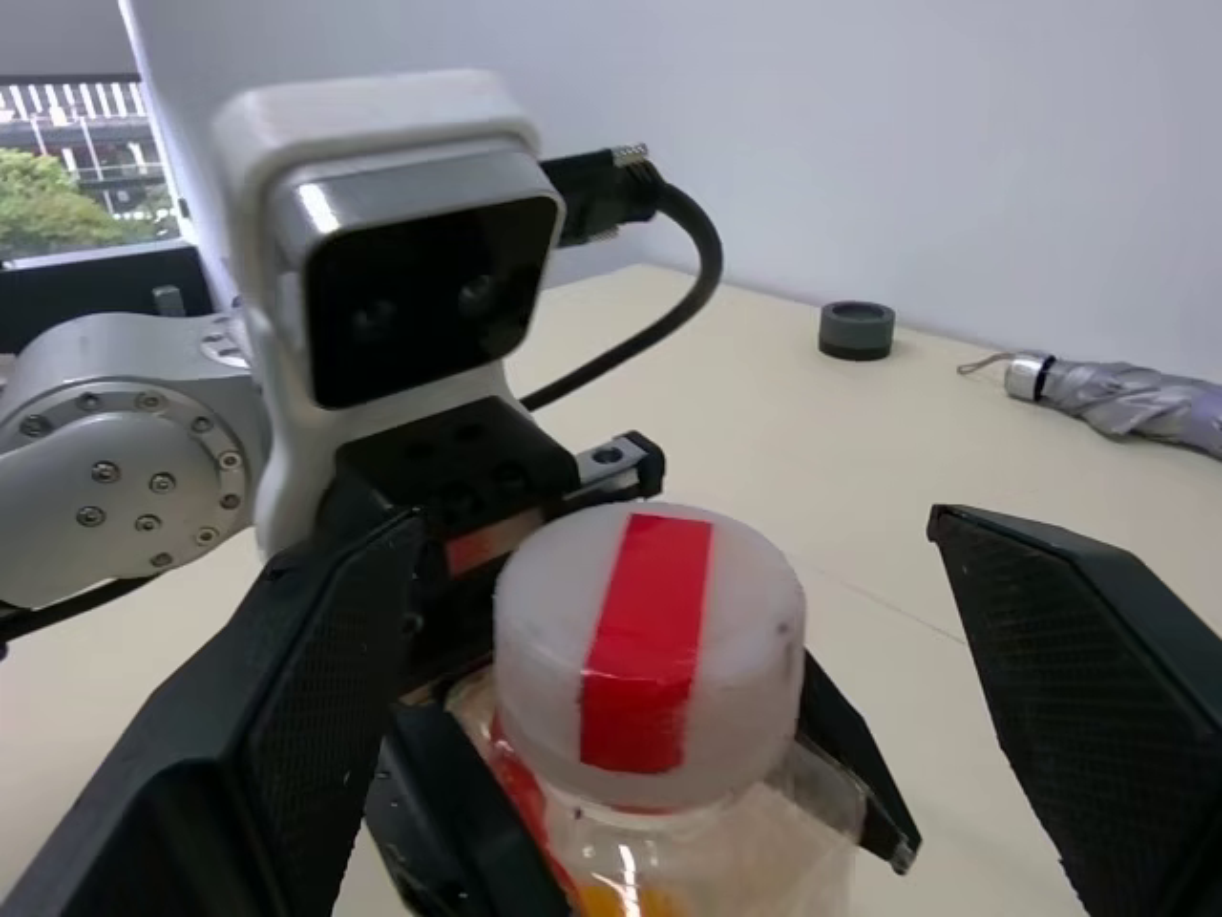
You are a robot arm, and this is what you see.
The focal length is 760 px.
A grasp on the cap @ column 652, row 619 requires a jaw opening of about 1.5 inches.
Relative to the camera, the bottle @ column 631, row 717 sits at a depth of 3.3 inches.
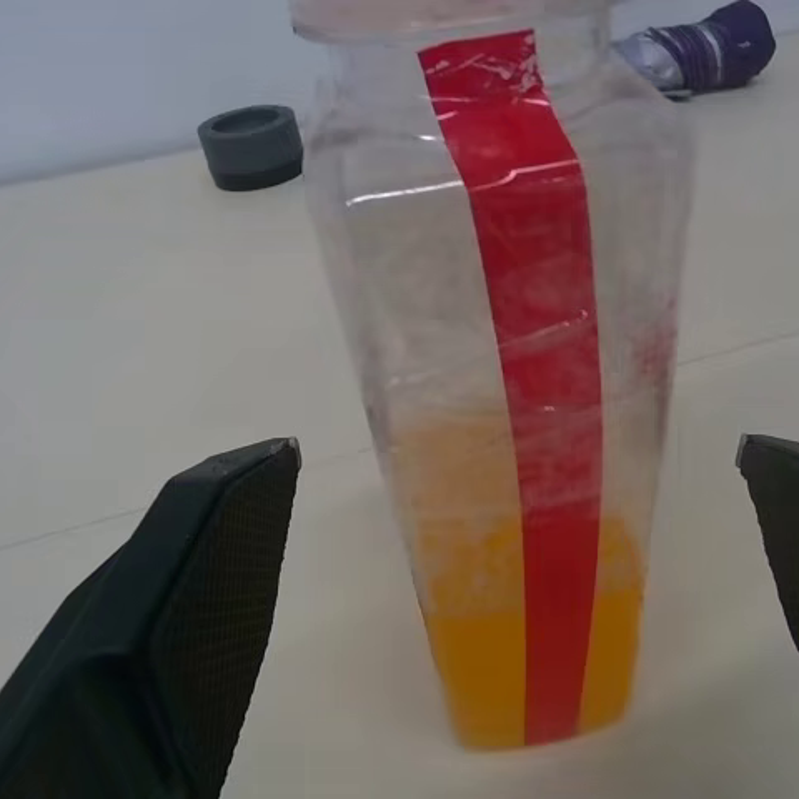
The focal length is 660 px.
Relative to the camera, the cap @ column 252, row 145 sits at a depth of 15.6 inches.
